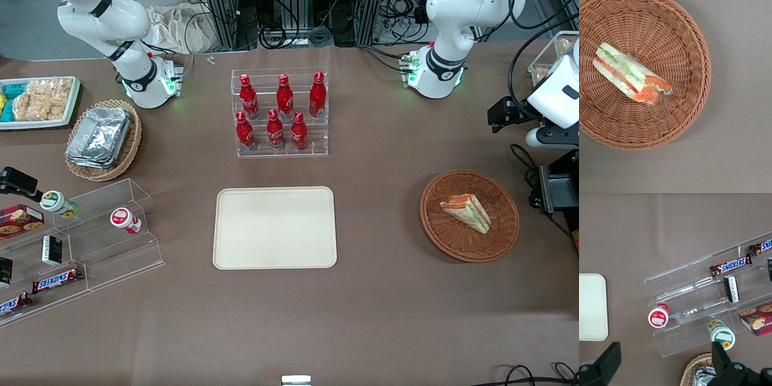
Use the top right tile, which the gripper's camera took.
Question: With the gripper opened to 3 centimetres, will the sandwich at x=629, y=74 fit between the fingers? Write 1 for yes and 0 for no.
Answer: 0

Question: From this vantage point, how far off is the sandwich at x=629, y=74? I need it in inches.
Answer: The sandwich at x=629, y=74 lies at roughly 19.4 inches from the camera.

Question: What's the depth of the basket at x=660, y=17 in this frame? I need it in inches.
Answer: The basket at x=660, y=17 appears at a camera distance of 22.0 inches.

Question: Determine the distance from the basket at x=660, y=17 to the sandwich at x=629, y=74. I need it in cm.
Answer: The distance from the basket at x=660, y=17 to the sandwich at x=629, y=74 is 13.9 centimetres.

